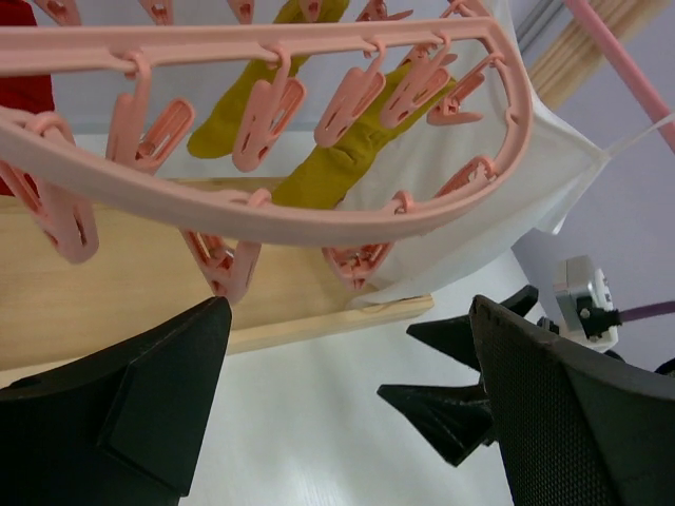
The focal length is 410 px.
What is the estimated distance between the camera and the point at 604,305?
10.32 inches

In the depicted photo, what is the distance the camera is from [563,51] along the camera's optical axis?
36.8 centimetres

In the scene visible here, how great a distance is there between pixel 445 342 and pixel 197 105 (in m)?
0.524

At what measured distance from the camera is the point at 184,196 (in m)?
0.127

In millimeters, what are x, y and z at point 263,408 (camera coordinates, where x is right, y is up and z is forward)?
(-98, -191, 505)

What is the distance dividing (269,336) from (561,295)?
1.106ft

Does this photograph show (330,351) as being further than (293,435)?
Yes

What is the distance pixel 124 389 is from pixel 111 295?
0.475 metres

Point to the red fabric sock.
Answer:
[17, 90]

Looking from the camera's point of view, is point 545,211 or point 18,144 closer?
point 18,144

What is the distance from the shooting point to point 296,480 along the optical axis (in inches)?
18.97

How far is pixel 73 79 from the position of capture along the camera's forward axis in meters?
0.542

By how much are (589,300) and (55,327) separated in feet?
1.714

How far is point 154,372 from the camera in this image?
96 millimetres

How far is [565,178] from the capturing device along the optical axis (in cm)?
34.6

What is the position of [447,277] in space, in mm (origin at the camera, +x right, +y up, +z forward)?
(121, -28, 476)

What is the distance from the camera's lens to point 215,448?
0.466m

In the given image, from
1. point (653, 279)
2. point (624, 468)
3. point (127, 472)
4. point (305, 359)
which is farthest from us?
point (653, 279)
